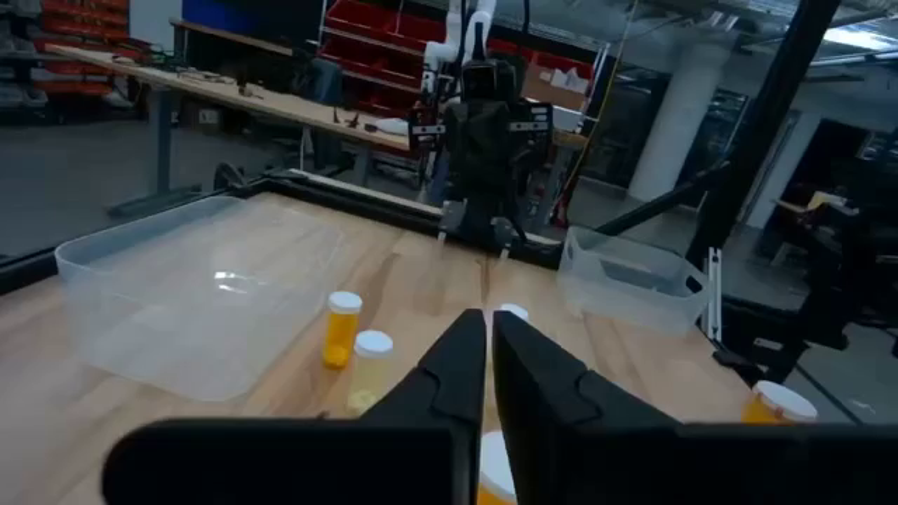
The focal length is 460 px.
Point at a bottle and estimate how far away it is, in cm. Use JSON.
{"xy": [344, 302], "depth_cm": 36.9}
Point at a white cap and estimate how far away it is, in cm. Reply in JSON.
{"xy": [372, 341], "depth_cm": 32.8}
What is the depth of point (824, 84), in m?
4.205
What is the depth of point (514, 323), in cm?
9.6
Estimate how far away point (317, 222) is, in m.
0.683
